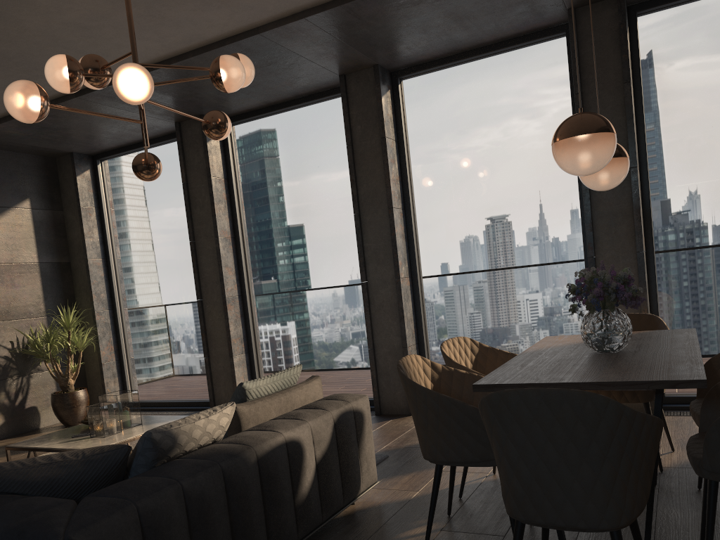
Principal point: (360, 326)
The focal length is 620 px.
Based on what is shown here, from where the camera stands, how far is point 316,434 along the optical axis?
2.92 meters

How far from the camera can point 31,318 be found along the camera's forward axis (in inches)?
275

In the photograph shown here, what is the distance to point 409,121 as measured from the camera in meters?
5.46

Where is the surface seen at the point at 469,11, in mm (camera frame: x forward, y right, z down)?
(4366, 769, -2217)

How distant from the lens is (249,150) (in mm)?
6258

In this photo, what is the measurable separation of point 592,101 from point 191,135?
3800 millimetres

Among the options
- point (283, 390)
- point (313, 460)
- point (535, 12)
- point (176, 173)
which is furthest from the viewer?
point (176, 173)

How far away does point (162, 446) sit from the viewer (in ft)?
7.59

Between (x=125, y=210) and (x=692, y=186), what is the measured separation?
5.74 metres

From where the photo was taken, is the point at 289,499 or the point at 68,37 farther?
the point at 68,37

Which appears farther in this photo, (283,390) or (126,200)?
(126,200)

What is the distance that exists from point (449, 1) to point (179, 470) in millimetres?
3550

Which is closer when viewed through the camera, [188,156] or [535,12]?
[535,12]

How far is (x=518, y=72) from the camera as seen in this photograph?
5.00m

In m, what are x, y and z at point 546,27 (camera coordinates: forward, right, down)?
(4.82, 1.45, -2.32)

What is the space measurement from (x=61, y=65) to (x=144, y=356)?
14.9 feet

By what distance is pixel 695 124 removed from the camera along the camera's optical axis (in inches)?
176

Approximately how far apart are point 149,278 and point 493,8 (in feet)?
15.1

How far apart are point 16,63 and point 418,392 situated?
403cm

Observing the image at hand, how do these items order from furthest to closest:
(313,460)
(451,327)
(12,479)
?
(451,327), (313,460), (12,479)

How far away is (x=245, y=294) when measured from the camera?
643cm

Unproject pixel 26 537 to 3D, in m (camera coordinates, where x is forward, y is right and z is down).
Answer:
(1.80, -0.97, 0.61)

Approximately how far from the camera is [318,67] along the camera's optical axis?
16.9 ft
